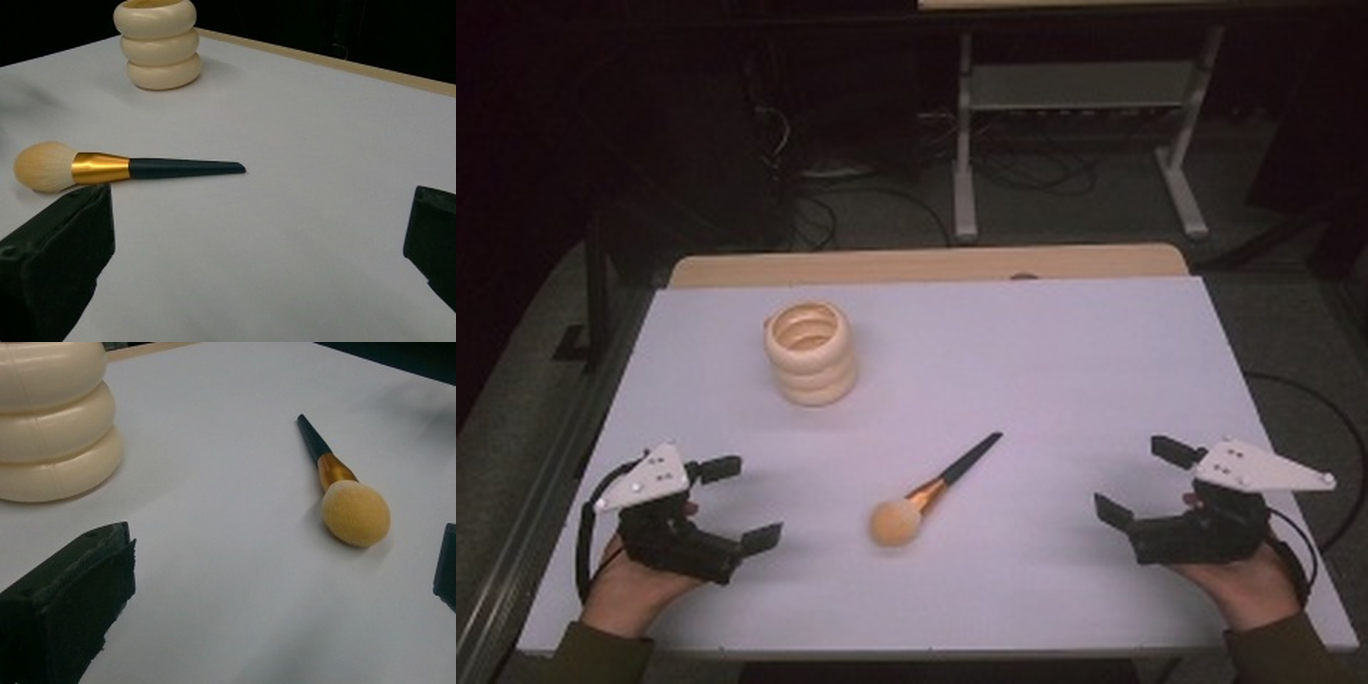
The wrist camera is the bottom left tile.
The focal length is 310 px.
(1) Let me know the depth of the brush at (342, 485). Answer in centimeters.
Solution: ~21.3 centimeters
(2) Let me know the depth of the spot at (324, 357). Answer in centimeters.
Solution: ~52.1 centimeters
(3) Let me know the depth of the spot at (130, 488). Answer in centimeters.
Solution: ~24.7 centimeters
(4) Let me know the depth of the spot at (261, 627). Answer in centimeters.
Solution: ~17.1 centimeters
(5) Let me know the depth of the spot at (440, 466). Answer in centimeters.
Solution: ~30.2 centimeters
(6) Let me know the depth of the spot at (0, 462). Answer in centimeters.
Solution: ~20.0 centimeters
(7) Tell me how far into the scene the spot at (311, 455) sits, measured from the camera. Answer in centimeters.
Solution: ~29.9 centimeters
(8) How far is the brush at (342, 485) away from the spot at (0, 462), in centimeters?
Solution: ~22.0 centimeters
